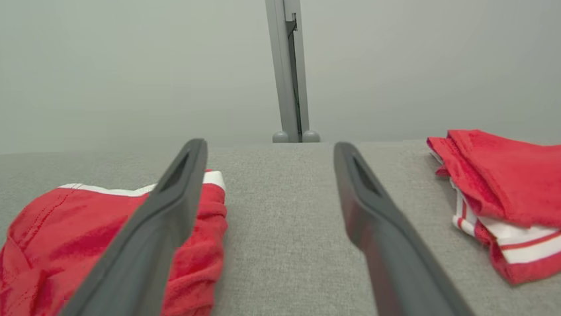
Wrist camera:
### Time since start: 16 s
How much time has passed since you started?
16 seconds

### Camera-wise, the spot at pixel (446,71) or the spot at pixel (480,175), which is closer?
The spot at pixel (480,175)

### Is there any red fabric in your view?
Yes, there is red fabric in view.

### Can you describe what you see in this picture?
Two open gripper fingers reach over a grey surface with red and white fabric items on the left and right, and a metal post stands against a pale wall behind.

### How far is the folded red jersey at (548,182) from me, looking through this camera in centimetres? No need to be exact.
Around 27 cm

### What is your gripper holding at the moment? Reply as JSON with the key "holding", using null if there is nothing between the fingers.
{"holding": null}

